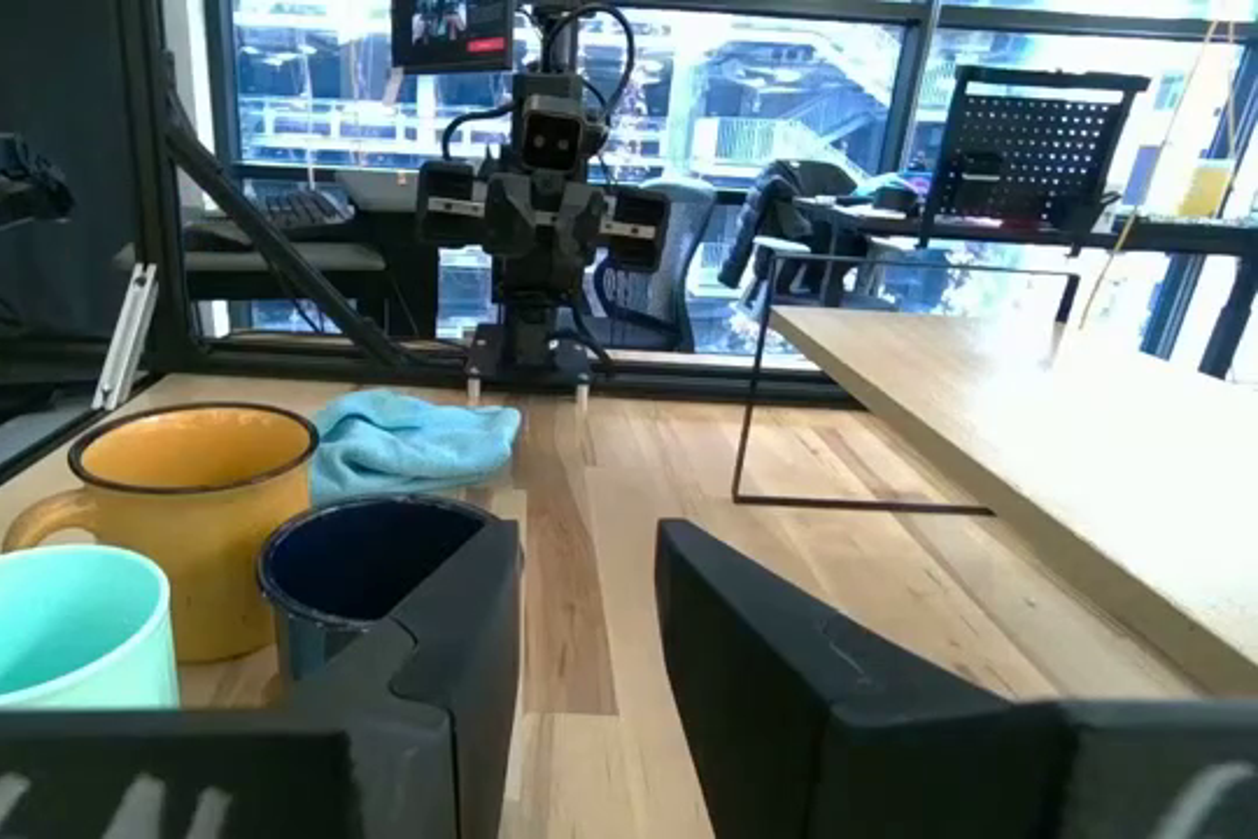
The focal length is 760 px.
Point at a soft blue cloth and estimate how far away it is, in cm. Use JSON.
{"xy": [406, 443], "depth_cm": 53.7}
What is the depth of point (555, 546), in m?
0.48
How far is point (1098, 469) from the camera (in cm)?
25.5
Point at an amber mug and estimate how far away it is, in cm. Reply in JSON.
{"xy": [220, 502], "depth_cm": 32.6}
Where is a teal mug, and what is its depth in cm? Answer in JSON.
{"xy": [29, 632], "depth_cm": 27.2}
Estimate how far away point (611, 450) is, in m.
0.64
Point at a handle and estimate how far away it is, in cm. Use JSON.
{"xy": [71, 511], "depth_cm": 32.7}
